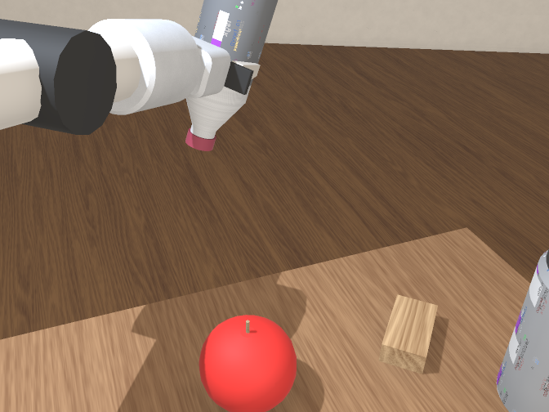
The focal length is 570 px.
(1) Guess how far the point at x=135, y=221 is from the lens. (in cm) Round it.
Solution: 190
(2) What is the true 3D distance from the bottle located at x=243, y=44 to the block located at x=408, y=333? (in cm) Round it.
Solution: 29
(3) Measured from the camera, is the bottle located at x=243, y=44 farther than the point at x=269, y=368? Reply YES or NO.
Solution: YES
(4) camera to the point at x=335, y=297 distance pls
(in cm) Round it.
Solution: 52
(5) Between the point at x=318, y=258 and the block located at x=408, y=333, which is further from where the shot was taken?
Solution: point at x=318, y=258
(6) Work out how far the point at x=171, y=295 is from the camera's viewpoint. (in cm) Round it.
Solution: 161
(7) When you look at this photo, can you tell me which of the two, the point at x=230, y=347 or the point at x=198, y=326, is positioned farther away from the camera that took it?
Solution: point at x=198, y=326
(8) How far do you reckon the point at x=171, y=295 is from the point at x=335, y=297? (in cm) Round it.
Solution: 115
